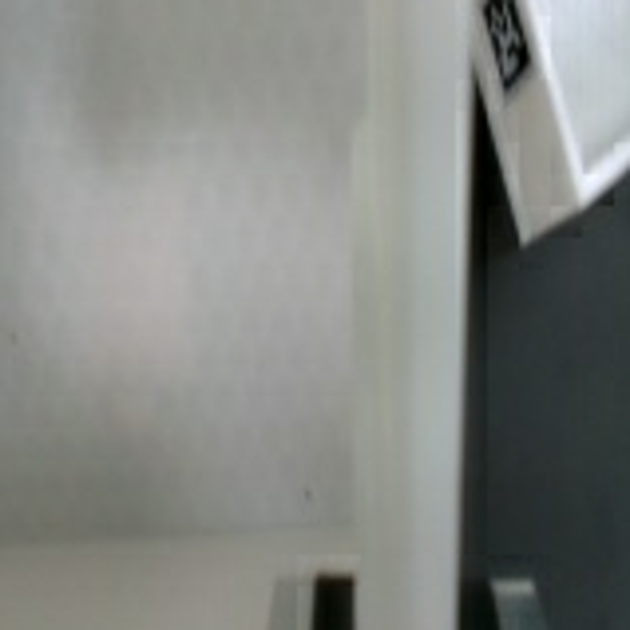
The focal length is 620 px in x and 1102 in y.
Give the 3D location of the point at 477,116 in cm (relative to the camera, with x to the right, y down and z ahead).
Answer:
(6.4, -4.4, 24.3)

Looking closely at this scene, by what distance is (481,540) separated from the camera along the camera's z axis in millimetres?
233

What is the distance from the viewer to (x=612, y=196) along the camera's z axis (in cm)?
24.9

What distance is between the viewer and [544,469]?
0.780 ft

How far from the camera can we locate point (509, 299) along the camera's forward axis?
0.789ft

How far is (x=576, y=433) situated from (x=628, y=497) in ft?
0.084

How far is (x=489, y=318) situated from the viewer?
9.41 inches

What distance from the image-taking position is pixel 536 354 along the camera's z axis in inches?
9.47

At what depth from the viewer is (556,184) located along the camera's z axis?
21.2 cm

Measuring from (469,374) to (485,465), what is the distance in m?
0.020

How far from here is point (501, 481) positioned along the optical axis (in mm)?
236

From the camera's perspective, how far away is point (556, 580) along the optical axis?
0.235 meters

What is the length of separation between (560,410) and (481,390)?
33 mm

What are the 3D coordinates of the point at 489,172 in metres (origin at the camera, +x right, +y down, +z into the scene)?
(0.069, -0.032, 0.242)

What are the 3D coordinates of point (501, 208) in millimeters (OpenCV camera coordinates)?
(74, -24, 243)

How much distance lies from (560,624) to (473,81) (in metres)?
0.123
